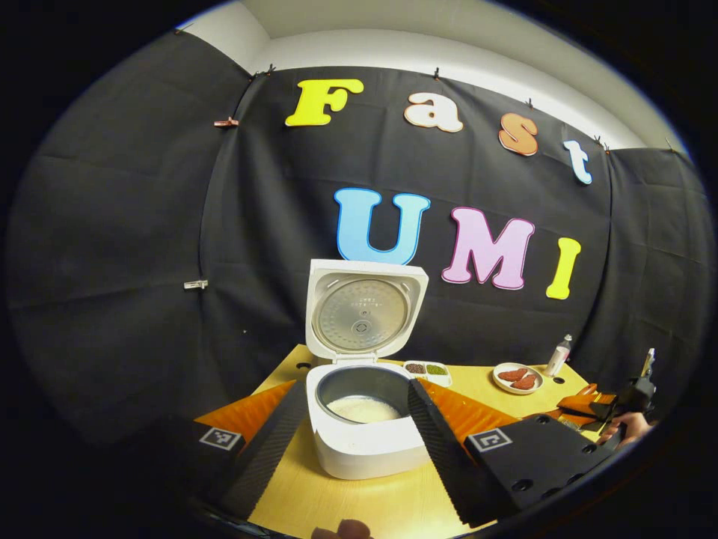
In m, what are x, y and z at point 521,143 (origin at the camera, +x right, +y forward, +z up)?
(0.672, 0.682, 0.595)

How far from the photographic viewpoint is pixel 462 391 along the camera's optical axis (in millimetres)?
594

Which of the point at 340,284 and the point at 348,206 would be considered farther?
the point at 348,206

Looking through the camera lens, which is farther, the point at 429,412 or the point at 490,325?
the point at 490,325

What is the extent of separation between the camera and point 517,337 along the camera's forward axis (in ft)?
2.533

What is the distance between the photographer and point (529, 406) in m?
0.451

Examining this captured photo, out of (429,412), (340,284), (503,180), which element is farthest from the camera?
(503,180)

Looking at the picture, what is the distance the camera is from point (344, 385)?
48.2cm

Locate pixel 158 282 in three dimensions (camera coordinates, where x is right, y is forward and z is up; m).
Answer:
(-0.668, 0.589, -0.044)

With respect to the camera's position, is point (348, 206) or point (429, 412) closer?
point (429, 412)

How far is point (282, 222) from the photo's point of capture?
80.9 cm

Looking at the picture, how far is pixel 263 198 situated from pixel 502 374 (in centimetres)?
111.9

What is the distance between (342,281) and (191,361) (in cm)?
80.0

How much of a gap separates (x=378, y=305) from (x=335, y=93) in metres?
0.923

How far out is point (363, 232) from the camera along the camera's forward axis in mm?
809

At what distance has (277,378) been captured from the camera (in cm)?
61.8

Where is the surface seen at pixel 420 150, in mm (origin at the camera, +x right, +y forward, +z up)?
(224, 749, 488)

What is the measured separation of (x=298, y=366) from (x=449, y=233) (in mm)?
724

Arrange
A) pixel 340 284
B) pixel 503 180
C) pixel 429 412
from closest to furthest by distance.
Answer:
pixel 429 412
pixel 340 284
pixel 503 180

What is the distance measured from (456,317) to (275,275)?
0.694m

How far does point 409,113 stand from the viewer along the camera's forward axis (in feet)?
2.350

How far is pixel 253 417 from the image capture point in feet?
0.288

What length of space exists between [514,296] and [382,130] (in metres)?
0.853
